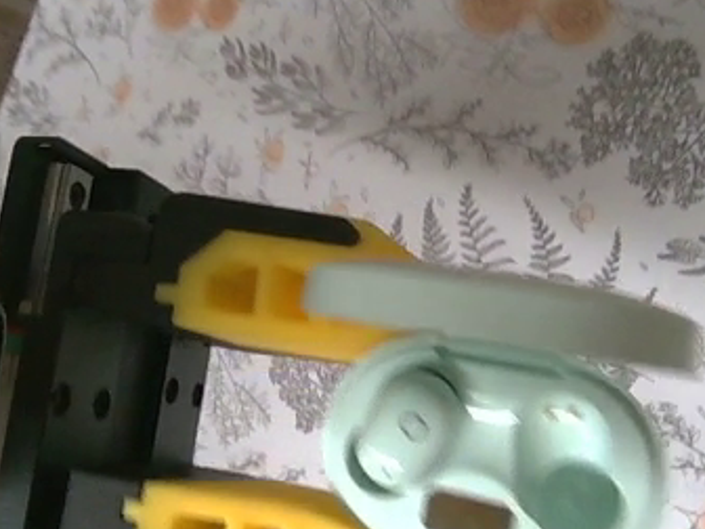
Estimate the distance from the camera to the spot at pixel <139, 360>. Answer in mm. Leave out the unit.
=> 181
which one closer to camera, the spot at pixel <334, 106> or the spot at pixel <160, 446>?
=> spot at pixel <160, 446>
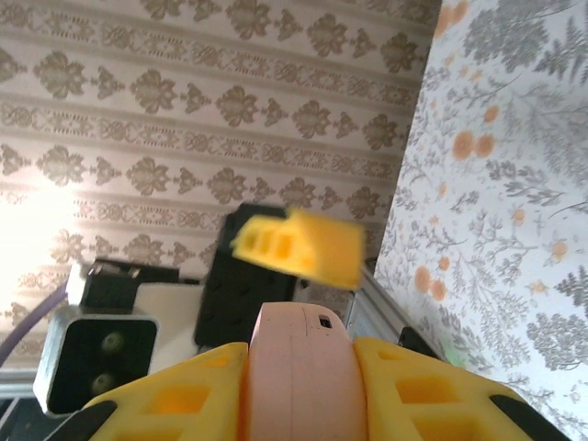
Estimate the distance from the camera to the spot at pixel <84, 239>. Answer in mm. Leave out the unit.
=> 633
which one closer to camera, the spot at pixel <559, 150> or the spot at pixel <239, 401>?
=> spot at pixel <239, 401>
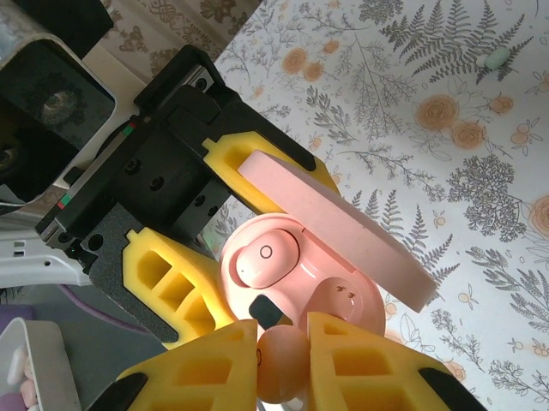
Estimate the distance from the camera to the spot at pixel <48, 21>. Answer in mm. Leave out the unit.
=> 80
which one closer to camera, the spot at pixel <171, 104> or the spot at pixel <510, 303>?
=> spot at pixel <171, 104>
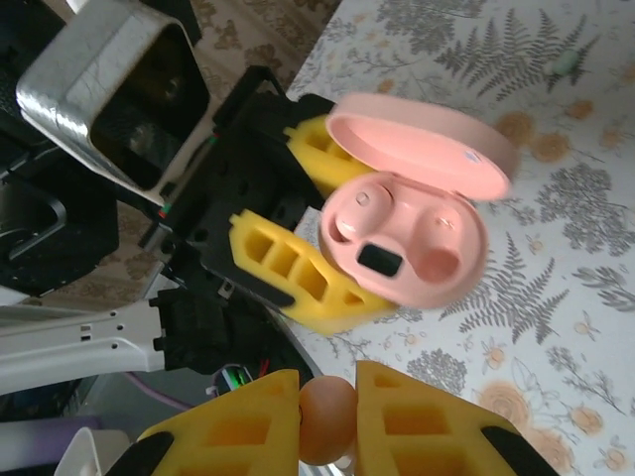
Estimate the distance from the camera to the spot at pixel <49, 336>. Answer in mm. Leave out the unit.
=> 344
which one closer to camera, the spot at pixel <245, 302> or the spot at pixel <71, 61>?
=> spot at pixel <71, 61>
